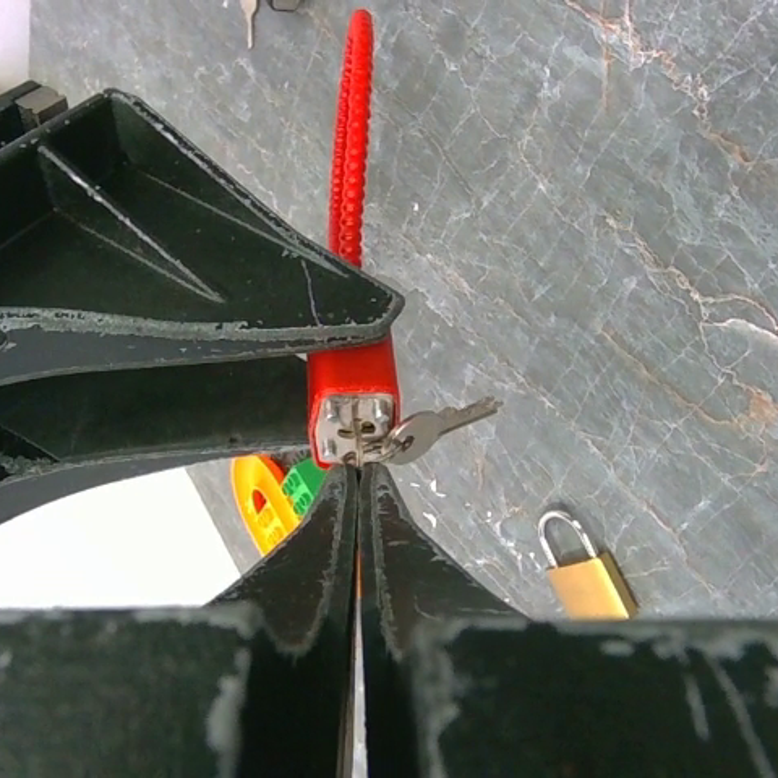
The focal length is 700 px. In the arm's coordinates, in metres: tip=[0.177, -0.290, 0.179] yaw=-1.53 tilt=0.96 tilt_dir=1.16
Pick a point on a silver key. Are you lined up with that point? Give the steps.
Silver key: pixel (427, 425)
Going straight down, the gripper lands at: (743, 295)
Gap right in the picture ≈ 0.003 m
Gap up in the picture ≈ 0.009 m (measured in the arm's xy plane; from this camera angle, the point appears below the landing spot)
Picture right, in the arm's axes = (cos(yaw), sin(yaw)) = (cos(-1.53), sin(-1.53)) = (0.041, -0.999)
Picture up, in the arm's axes = (-sin(yaw), cos(yaw)) = (0.999, 0.041)
Move = gap right × picture right + gap up × picture up = 0.003 × (0.041, -0.999) + 0.009 × (0.999, 0.041) = (0.009, -0.003) m
New position = tip + move = (0.177, -0.290) + (0.009, -0.003) = (0.186, -0.293) m
Length of the move = √(0.009² + (-0.003)²) = 0.009 m
Lined up (within 0.02 m)? 0.009 < 0.02, so yes
